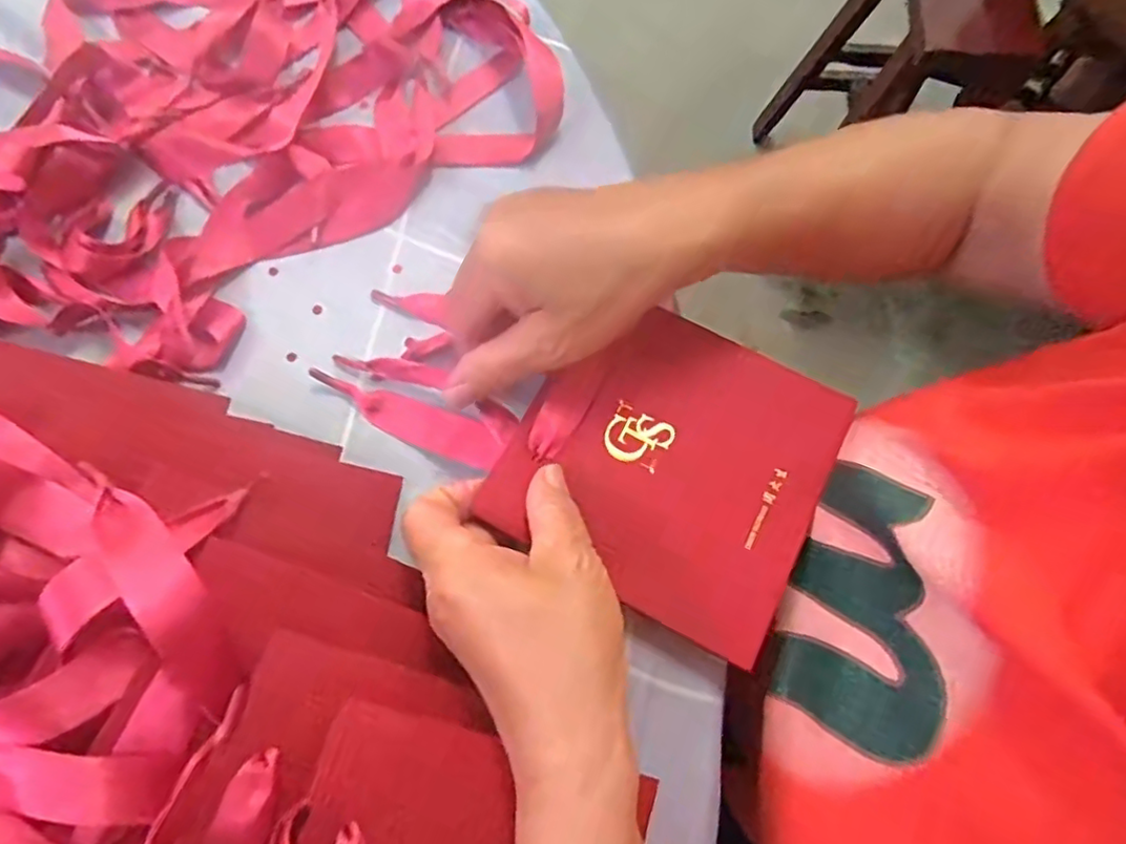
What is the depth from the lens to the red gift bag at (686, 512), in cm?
29.4
